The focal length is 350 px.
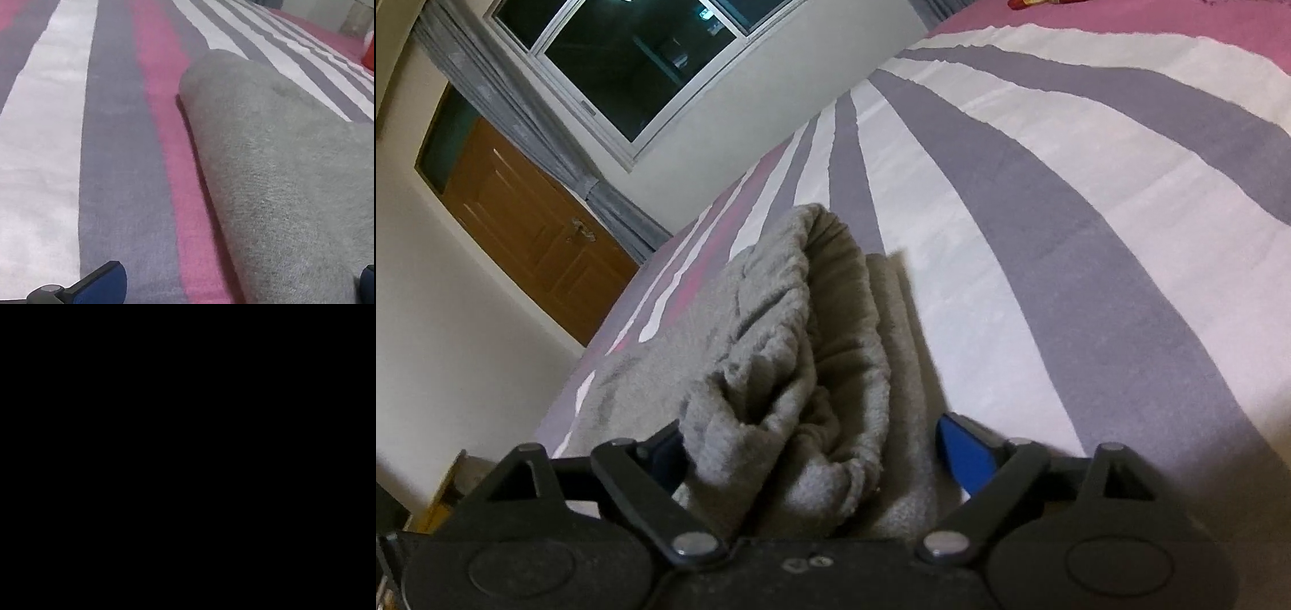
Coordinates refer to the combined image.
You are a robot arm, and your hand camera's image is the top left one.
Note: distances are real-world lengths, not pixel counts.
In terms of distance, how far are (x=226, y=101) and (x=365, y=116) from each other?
11.49 inches

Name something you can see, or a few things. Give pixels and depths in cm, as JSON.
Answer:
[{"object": "striped bed", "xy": [32, 141], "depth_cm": 17.0}]

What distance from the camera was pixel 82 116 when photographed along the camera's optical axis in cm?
20.2

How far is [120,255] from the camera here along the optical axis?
0.421 ft

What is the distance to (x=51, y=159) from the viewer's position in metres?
0.162

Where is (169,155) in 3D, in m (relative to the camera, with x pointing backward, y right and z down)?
(-0.196, -0.009, 0.002)

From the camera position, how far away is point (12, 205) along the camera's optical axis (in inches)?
5.15

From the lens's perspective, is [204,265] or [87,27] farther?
[87,27]

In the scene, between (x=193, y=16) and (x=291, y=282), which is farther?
(x=193, y=16)

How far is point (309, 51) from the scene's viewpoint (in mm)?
647

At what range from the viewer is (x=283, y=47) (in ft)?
1.936

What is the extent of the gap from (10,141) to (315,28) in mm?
1302

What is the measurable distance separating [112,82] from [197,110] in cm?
7.3

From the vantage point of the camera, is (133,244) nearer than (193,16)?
Yes

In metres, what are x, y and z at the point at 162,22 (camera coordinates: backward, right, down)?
(-0.474, -0.038, -0.179)

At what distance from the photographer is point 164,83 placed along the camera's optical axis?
283 millimetres

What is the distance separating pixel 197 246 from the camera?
0.474 feet

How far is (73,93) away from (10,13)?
21.1cm
